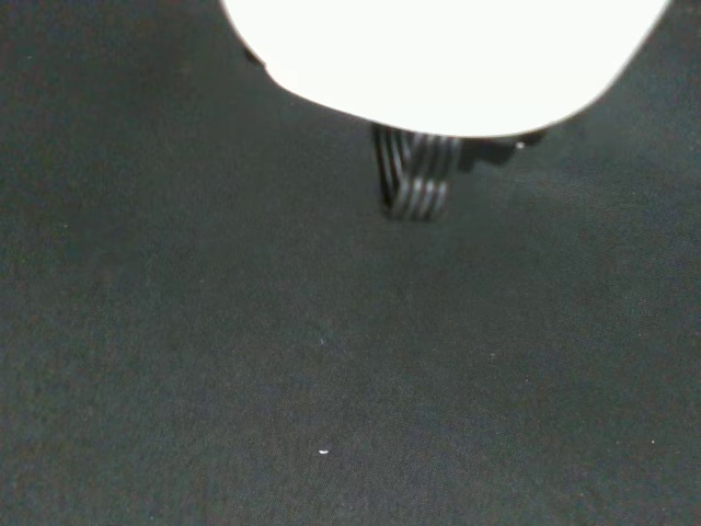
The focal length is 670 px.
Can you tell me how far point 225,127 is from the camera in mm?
246

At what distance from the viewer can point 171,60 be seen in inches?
9.77

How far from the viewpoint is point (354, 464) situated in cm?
24.0

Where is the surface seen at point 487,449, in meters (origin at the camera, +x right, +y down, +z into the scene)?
(0.048, 0.066, 0.239)

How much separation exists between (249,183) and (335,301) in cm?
5.4

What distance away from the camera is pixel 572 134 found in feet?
0.79

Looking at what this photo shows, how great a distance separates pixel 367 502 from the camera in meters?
0.24

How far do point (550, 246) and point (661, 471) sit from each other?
8.8cm

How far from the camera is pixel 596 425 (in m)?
0.24

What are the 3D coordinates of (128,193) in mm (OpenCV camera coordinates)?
(-83, -26, 247)

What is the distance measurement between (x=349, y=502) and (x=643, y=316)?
123mm

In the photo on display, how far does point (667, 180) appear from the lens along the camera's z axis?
239 millimetres

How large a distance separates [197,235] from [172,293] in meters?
0.02

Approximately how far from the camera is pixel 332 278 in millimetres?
243

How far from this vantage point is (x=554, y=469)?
0.24 metres

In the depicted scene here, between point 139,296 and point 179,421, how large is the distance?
0.157 feet

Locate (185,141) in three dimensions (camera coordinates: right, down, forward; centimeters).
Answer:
(-6.2, -4.5, 24.7)

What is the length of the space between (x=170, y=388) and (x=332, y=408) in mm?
59
